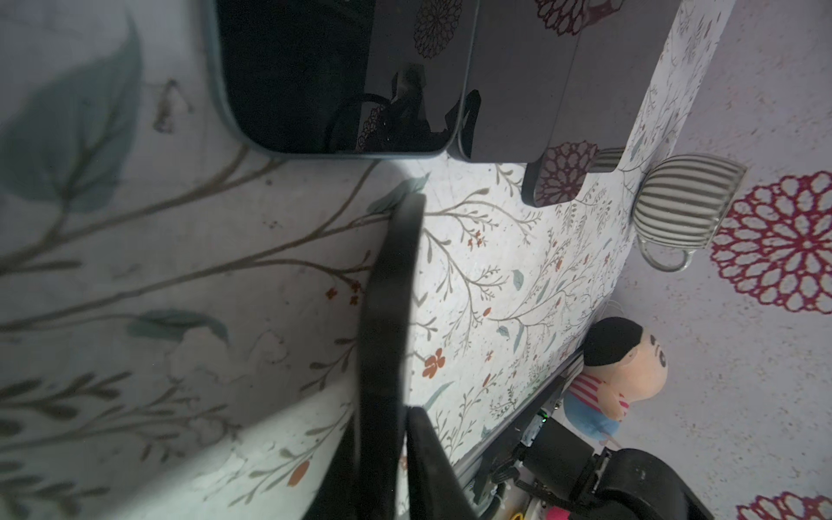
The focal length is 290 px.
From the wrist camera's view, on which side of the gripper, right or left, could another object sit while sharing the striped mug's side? right
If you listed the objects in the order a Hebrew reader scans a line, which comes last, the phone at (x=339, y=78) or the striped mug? the phone
